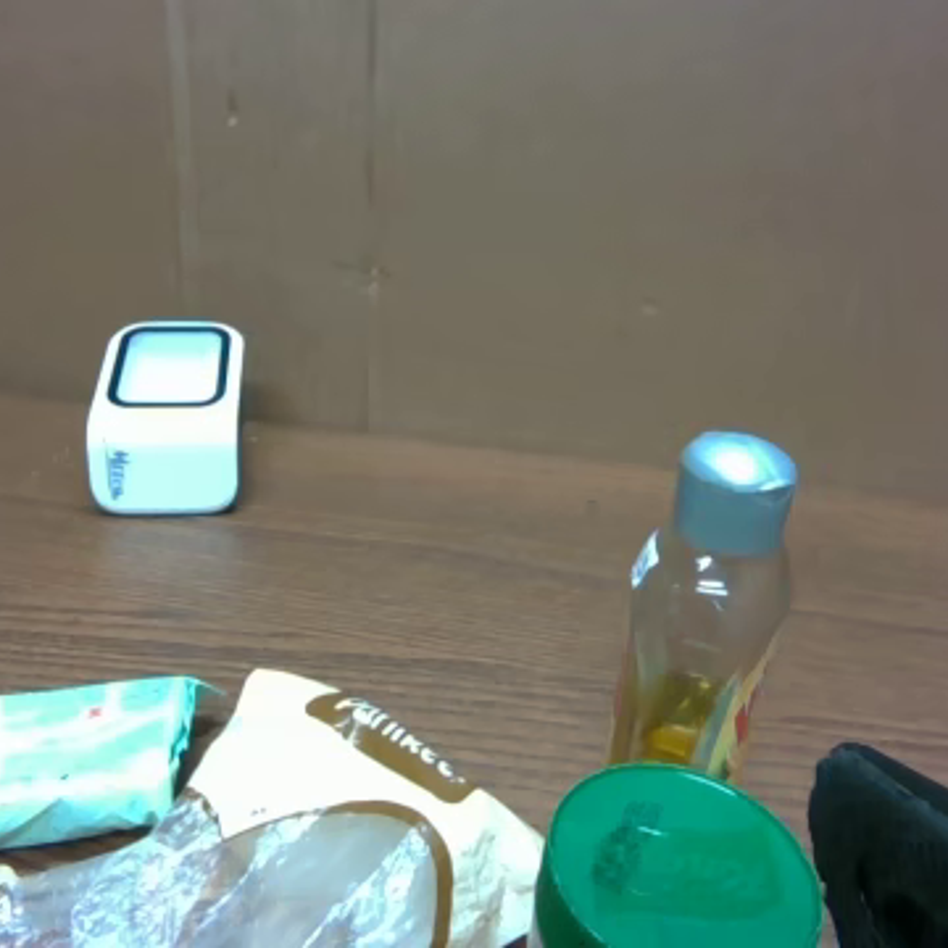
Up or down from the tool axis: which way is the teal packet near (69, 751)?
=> down
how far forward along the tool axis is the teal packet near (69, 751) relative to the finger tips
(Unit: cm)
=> 16.8 centimeters
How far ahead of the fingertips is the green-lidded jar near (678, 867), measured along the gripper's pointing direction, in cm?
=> 7.6 centimeters
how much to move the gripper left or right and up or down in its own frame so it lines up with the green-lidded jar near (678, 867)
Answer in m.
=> 0.066 meters to the right, then 0.102 meters down
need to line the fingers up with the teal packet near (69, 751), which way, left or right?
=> left
